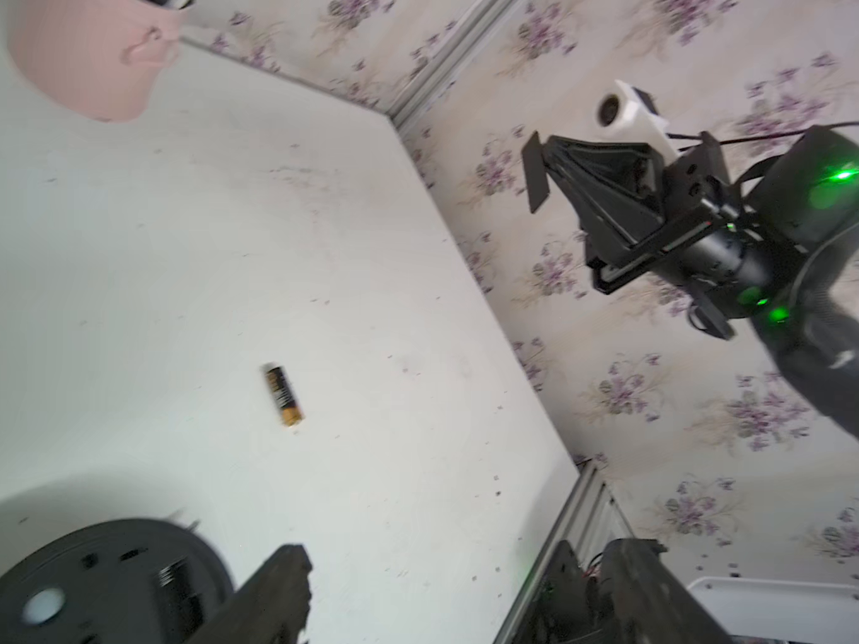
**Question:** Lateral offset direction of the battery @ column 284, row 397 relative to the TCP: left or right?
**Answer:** Left

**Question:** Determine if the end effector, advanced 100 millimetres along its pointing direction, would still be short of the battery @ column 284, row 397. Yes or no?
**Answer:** Yes

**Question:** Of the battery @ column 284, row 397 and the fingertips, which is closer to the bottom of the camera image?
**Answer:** The fingertips

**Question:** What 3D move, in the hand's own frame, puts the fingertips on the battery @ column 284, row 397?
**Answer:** Left 157 millimetres; down 136 millimetres; forward 241 millimetres

